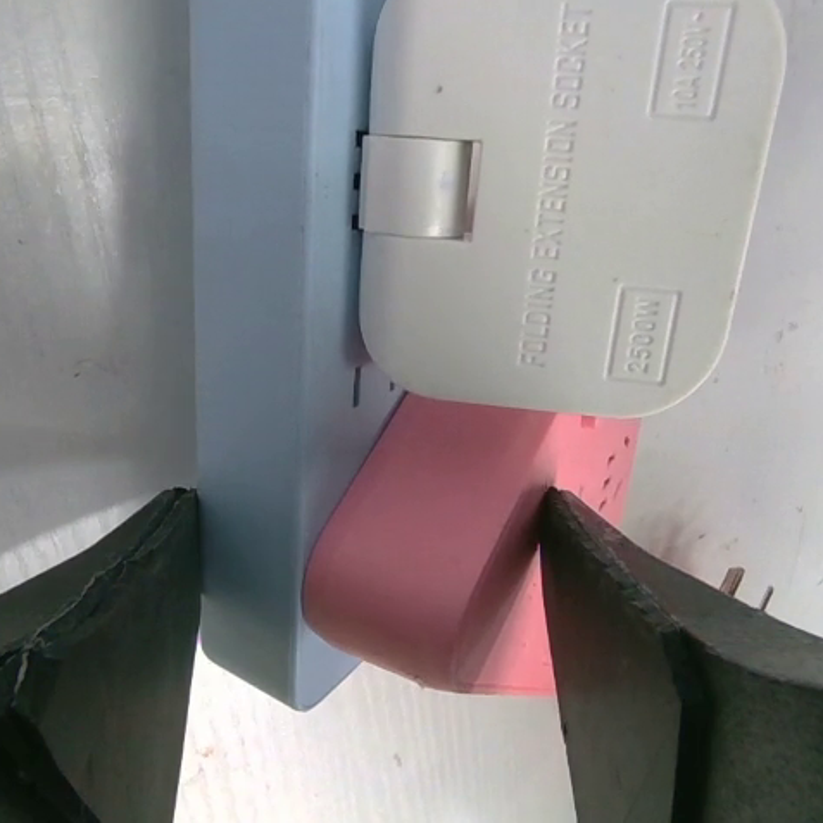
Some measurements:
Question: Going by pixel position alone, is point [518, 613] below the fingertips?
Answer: Yes.

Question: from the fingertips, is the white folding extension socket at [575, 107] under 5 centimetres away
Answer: No.

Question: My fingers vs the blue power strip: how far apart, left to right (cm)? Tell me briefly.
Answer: 1.3 centimetres to the left, approximately.

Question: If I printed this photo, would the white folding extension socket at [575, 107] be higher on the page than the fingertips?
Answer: Yes.

